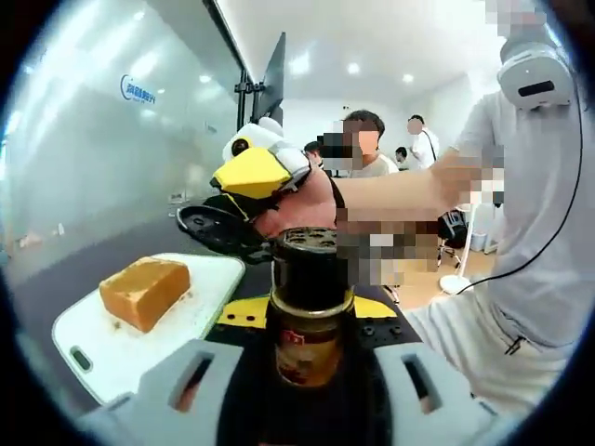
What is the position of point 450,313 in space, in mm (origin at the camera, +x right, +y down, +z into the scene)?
(307, 205, 287)

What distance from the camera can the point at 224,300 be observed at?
0.190 meters

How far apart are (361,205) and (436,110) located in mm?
3487

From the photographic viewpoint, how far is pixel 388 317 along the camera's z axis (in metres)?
0.080

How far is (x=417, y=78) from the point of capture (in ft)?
6.447

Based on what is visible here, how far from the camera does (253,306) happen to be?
92 mm

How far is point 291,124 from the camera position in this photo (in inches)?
131.92

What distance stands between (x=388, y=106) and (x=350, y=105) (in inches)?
28.28

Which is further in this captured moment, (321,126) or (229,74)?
(321,126)

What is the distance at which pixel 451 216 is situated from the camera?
159.4 cm

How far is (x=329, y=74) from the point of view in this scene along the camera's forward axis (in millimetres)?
2325

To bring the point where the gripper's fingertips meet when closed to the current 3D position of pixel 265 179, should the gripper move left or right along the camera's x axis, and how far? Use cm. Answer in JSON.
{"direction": "left", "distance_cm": 2.0}

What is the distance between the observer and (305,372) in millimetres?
79

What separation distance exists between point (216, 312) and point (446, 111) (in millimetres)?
3589

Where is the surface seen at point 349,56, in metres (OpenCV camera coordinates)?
(0.573, -2.014, 1.824)

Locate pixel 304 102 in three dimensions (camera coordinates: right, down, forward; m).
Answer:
(0.015, -2.066, 3.170)

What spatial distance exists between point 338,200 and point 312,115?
354.5cm

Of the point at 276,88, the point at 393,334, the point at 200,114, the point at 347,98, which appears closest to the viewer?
the point at 393,334

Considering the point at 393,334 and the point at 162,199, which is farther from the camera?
the point at 162,199

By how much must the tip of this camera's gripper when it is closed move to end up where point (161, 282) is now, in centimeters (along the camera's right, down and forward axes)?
(-14.4, 1.9, 3.0)

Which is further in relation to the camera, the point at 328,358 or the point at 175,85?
the point at 175,85

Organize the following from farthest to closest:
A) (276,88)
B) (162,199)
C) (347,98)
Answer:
1. (347,98)
2. (162,199)
3. (276,88)

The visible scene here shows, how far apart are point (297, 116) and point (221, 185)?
3660 mm

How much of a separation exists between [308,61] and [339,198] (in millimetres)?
2704

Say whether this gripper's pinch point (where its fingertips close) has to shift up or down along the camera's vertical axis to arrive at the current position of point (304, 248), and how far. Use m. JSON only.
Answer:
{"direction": "up", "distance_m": 0.037}

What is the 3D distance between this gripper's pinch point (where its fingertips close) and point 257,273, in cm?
16.0

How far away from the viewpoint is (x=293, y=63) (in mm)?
2072
